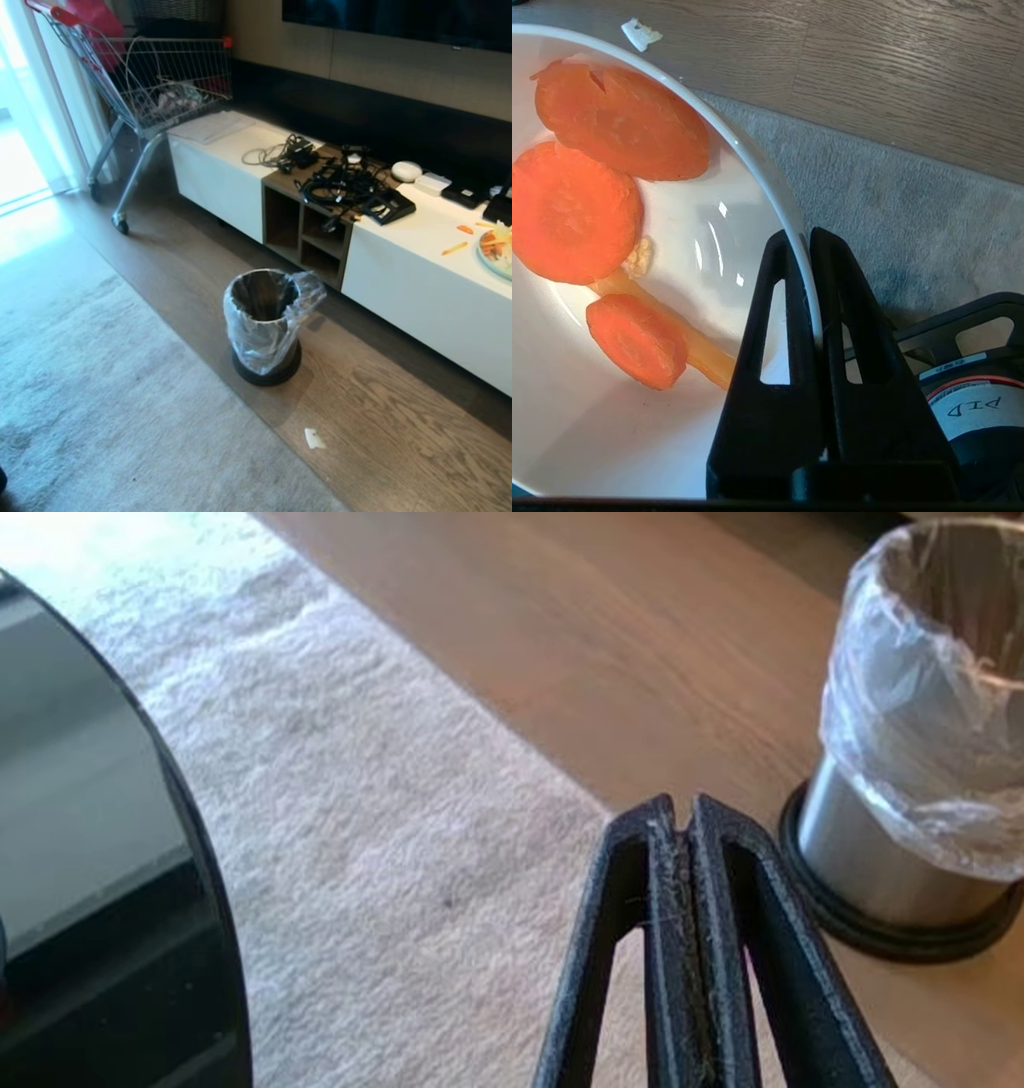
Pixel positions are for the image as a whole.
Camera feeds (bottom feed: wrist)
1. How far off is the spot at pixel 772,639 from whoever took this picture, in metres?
Roughly 1.255 metres from the viewpoint.
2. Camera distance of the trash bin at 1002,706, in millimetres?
It's about 743 millimetres away.
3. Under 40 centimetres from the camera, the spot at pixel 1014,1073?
No.
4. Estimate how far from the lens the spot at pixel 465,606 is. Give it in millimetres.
It's about 1275 millimetres away.
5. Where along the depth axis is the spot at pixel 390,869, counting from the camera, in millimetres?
Its depth is about 1009 millimetres.
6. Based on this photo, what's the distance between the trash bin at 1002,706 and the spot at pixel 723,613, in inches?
Close to 22.4 inches.
